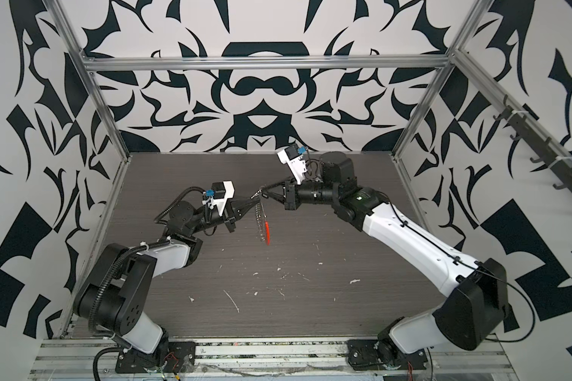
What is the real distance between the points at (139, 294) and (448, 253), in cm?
51.2
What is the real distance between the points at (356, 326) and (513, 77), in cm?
78.0
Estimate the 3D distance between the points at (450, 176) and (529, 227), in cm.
29.7
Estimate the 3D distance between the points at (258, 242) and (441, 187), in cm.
67.0
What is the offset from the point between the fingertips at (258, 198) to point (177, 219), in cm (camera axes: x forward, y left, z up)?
-9.9, 18.7, -4.2
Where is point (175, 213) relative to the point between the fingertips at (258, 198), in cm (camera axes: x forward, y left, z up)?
-9.4, 19.4, -3.0
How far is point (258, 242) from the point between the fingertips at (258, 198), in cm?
27.7
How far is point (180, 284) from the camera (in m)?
0.884
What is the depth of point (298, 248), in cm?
96.1
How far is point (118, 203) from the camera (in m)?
1.108
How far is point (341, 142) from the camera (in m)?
1.260
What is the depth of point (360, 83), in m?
1.048
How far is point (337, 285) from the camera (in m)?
0.883
